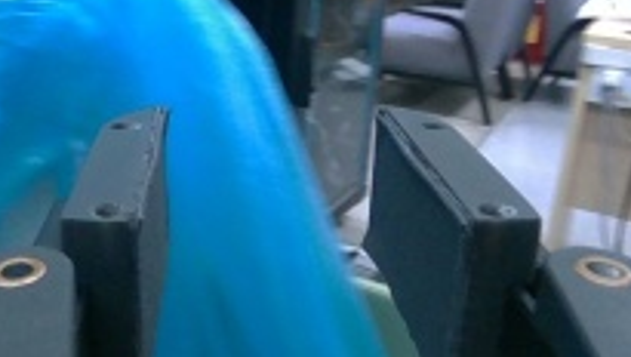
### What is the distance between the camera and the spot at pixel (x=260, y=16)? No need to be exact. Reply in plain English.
Measured from the camera, the spot at pixel (x=260, y=16) is 1.5m away.

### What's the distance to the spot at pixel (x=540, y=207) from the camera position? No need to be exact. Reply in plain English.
From where the picture was taken, the spot at pixel (x=540, y=207) is about 2.6m away.

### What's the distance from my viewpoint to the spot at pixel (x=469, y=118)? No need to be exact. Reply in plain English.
The distance between the lens and the spot at pixel (x=469, y=118) is 3.5m.

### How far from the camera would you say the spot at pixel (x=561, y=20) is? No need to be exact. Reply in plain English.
The distance from the camera to the spot at pixel (x=561, y=20) is 3.9m.

